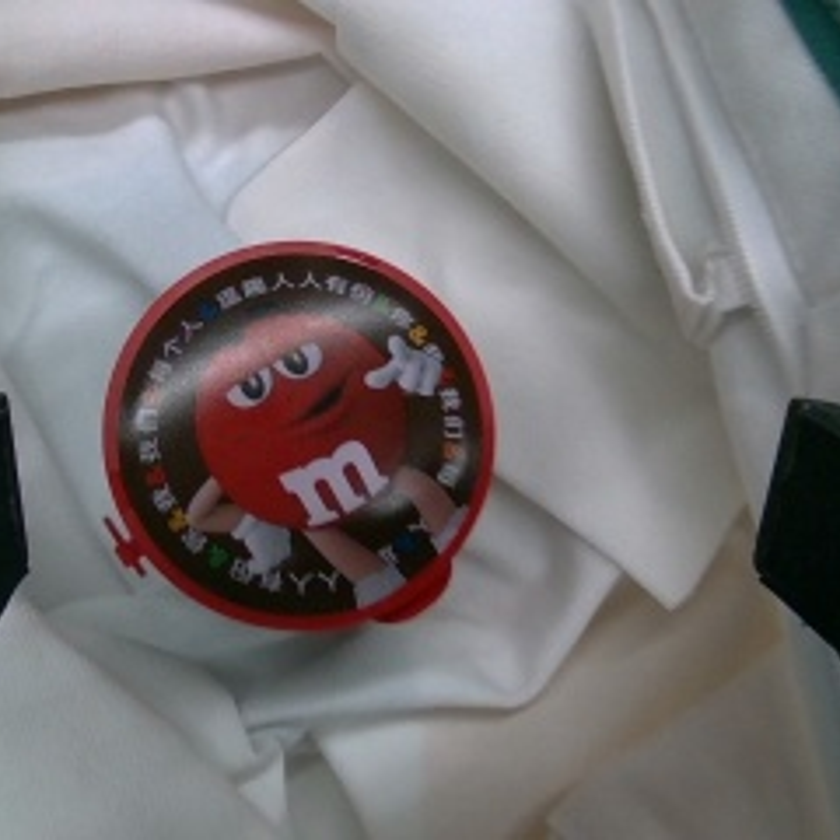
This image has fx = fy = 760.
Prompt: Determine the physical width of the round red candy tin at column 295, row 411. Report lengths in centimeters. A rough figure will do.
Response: approx. 6 cm

